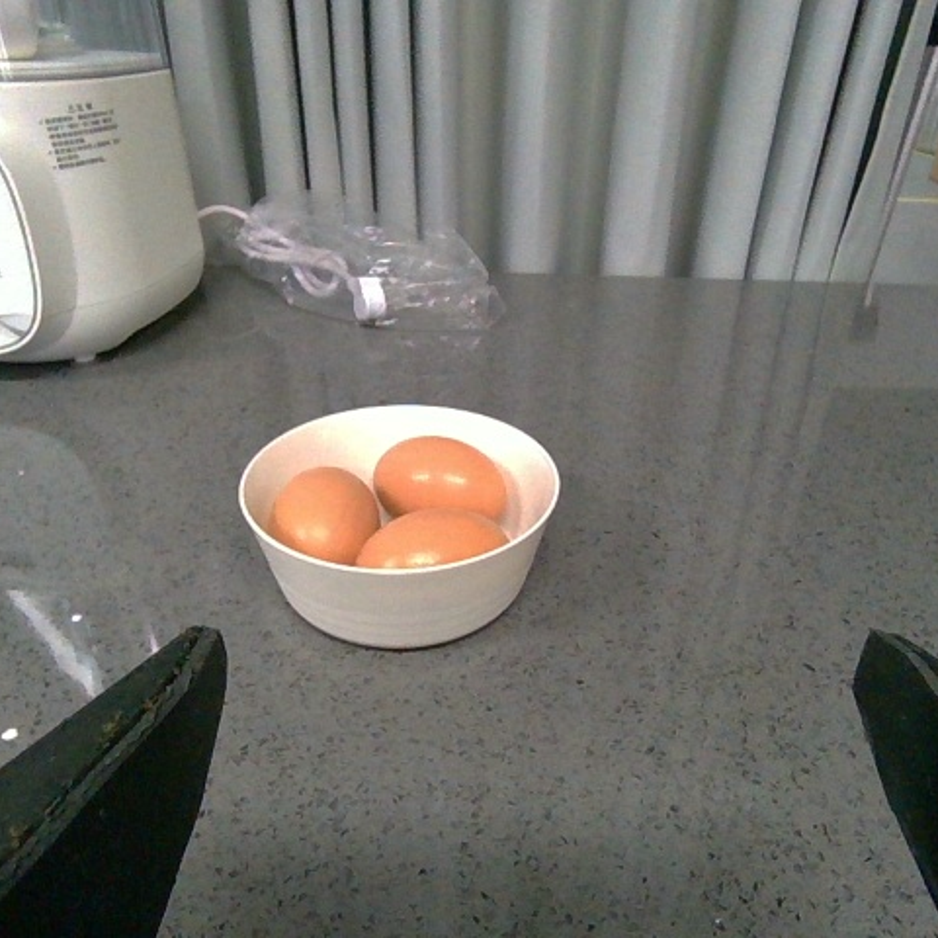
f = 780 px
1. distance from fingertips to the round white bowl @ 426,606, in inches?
~6.4in
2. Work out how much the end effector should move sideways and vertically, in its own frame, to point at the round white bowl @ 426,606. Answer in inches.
left: 0.8in, down: 3.8in
